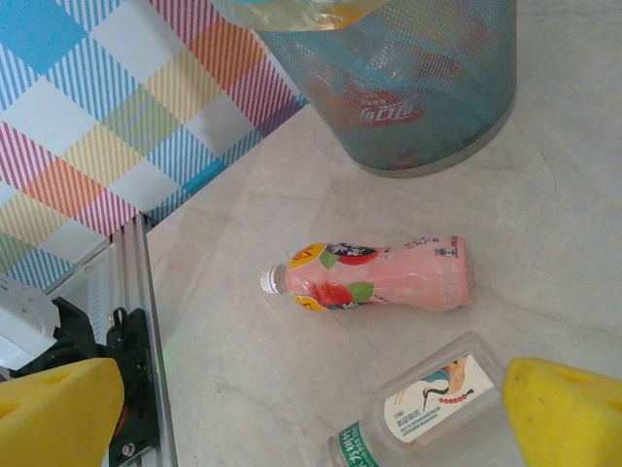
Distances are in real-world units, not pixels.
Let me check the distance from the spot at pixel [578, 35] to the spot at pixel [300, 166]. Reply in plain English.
The straight-line distance between the spot at pixel [578, 35] and the spot at pixel [300, 166] is 356 millimeters.
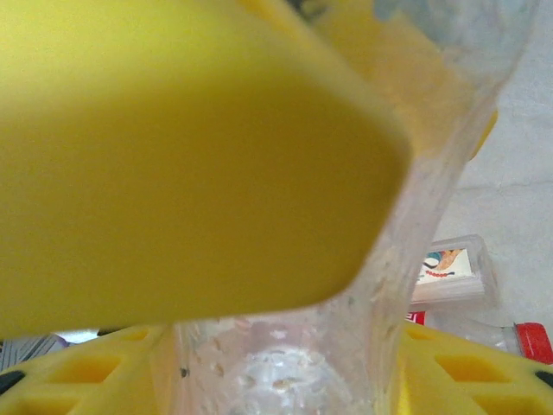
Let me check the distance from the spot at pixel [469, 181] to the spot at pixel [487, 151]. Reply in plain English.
The straight-line distance between the spot at pixel [469, 181] and the spot at pixel [487, 151] is 42 millimeters.
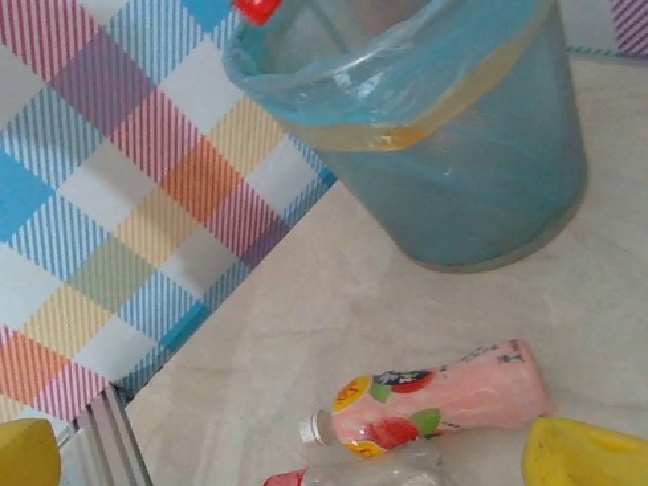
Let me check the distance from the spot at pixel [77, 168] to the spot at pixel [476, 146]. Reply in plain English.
The straight-line distance between the spot at pixel [77, 168] and the spot at pixel [476, 146] is 454 millimeters.
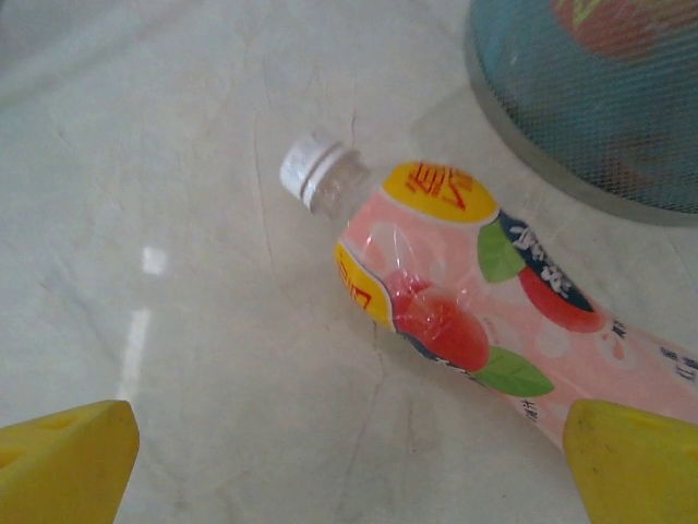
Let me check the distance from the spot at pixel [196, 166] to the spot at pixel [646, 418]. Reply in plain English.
The straight-line distance between the spot at pixel [196, 166] and the spot at pixel [646, 418] is 211 millimeters.
